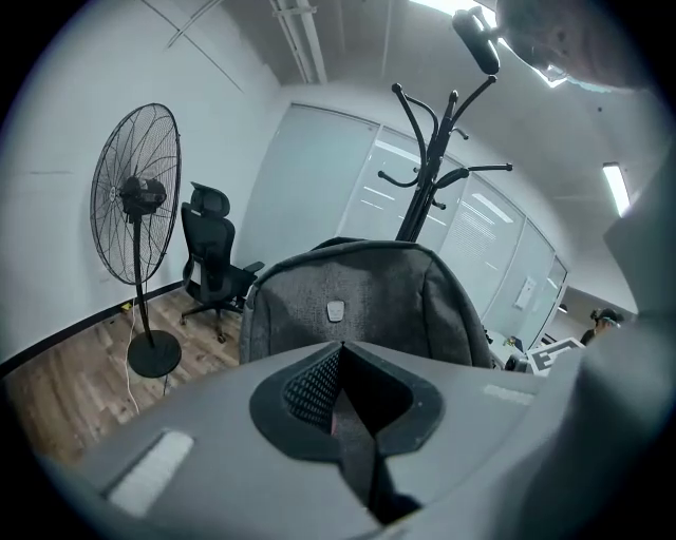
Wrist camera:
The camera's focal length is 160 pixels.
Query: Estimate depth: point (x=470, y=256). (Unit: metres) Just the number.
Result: 1.470
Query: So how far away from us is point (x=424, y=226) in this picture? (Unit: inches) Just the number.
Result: 57.4
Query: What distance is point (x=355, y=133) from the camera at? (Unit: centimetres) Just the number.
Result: 130.0
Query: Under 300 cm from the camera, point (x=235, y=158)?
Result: Yes.
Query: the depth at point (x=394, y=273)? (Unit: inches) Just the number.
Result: 7.1
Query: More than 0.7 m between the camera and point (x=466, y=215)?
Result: Yes.
